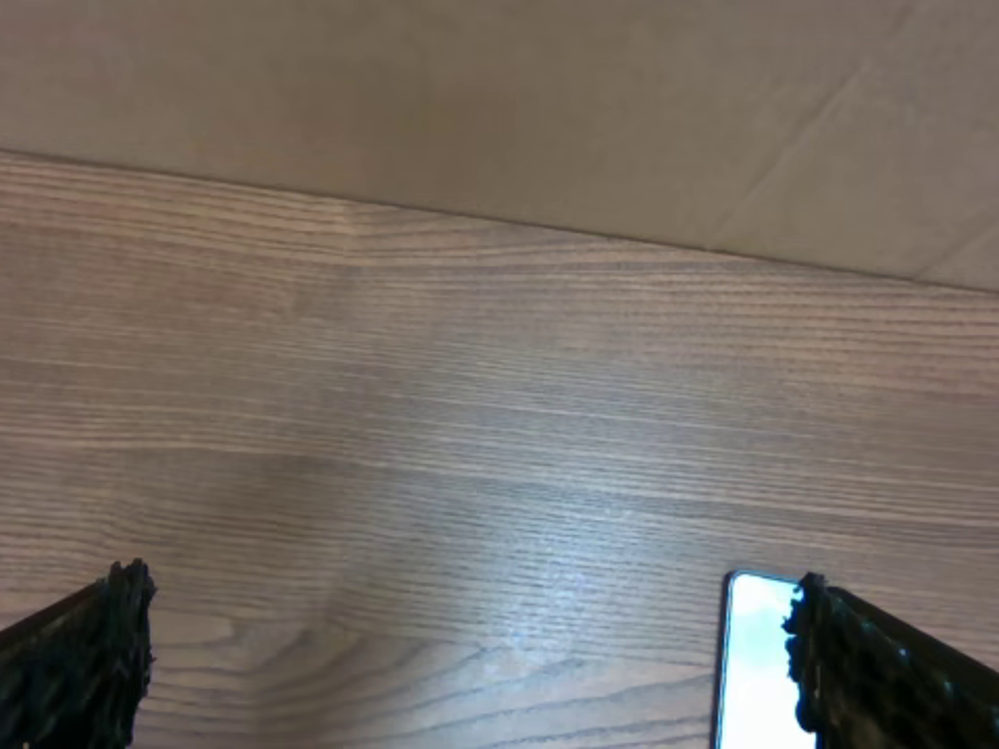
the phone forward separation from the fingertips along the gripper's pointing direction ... 8.3 in.
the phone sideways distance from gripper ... Right by 6.0 in.
